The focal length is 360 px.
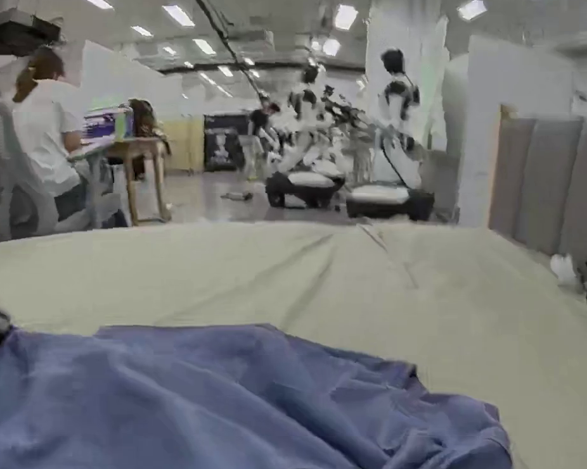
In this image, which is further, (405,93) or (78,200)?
(405,93)

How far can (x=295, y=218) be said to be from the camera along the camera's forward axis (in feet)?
11.05

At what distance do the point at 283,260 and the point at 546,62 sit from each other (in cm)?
320.8

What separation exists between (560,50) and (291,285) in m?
8.63

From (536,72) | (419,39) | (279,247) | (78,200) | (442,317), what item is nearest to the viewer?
(442,317)

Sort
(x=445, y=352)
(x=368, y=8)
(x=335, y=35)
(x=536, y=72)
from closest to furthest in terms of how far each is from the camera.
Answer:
(x=445, y=352) → (x=536, y=72) → (x=368, y=8) → (x=335, y=35)

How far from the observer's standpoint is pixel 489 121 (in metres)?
2.66

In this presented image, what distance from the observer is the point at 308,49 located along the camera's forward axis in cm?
712.3

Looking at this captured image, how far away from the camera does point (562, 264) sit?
55.1cm

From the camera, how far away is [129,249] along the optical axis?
0.72 metres

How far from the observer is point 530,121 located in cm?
74.9

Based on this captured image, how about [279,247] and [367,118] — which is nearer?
[279,247]

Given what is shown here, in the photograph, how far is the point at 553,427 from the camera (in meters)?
0.22

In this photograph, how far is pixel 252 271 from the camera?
572 mm

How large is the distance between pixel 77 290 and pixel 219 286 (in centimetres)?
23.9

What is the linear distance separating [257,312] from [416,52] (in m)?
6.03

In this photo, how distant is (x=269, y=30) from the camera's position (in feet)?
23.34

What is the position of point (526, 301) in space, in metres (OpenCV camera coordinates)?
(0.350, 0.088, 0.462)

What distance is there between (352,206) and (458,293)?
2464 millimetres

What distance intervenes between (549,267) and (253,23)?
810.8cm

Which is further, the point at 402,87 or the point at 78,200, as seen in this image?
the point at 402,87

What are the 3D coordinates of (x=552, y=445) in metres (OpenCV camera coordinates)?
(0.203, 0.157, 0.197)

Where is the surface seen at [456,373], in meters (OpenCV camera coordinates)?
(0.156, 0.129, 0.302)
